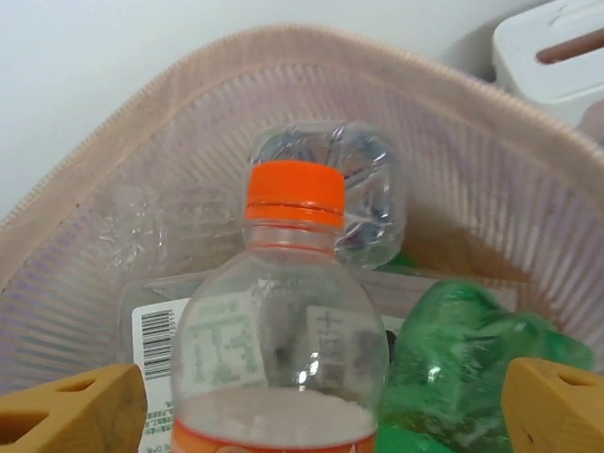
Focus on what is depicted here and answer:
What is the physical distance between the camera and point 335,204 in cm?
12.4

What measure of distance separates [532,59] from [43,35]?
1.390ft

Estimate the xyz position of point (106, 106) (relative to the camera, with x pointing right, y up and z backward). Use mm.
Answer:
(-175, 108, -398)

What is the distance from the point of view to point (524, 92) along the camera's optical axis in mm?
395

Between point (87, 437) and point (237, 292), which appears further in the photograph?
point (237, 292)

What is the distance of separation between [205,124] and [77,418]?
19.6 cm

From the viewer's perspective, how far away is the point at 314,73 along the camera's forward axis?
0.231 meters

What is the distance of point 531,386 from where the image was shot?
0.266ft

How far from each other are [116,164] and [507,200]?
0.636ft

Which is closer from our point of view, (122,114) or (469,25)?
(122,114)

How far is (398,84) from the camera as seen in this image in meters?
0.200

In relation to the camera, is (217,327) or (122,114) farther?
(122,114)

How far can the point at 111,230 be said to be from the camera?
0.836ft

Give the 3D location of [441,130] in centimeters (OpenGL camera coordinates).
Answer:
(6.3, 4.3, -19.8)

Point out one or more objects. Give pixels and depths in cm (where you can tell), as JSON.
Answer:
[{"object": "tall beige ribbed bin", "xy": [298, 44], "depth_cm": 22.0}, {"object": "crushed green bottle", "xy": [466, 343]}, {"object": "crumpled clear bottle", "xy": [348, 180]}, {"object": "orange cap", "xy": [296, 189], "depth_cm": 11.9}, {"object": "white barcode label", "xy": [153, 337]}]

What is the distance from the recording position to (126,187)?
0.807 ft

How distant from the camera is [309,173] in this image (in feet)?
0.395

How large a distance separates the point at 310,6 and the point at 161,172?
0.807ft
